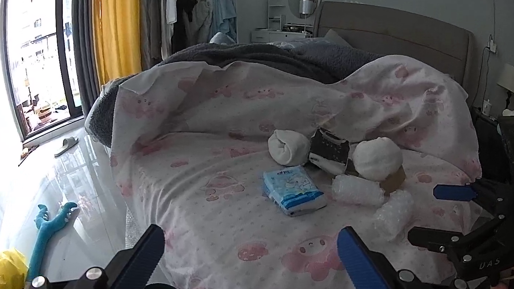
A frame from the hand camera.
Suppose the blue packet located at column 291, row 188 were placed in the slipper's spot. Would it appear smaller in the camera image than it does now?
yes
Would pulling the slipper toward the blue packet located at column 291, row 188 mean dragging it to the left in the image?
no
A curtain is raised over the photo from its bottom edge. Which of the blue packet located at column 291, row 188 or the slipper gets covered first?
the blue packet
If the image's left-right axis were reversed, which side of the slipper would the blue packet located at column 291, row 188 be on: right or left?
left
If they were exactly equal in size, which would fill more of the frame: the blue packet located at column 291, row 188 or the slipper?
the blue packet
